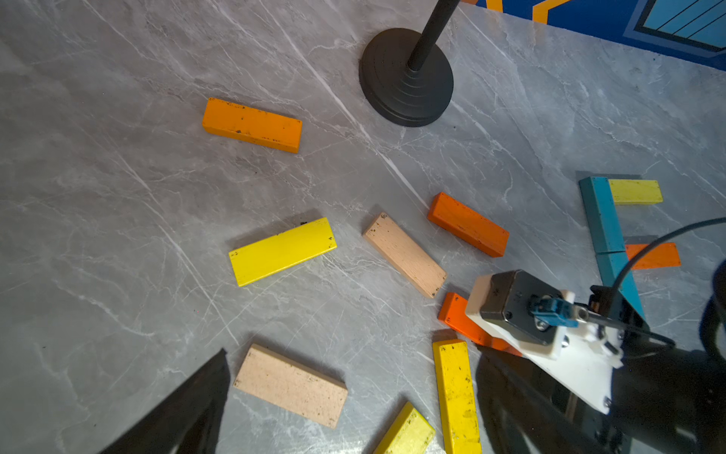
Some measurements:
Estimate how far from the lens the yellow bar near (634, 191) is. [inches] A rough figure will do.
approx. 13 in
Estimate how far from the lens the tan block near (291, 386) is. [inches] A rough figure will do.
approx. 8 in
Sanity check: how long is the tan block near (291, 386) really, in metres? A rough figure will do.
approx. 0.09 m
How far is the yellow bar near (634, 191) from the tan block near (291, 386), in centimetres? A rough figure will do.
approx. 47 cm
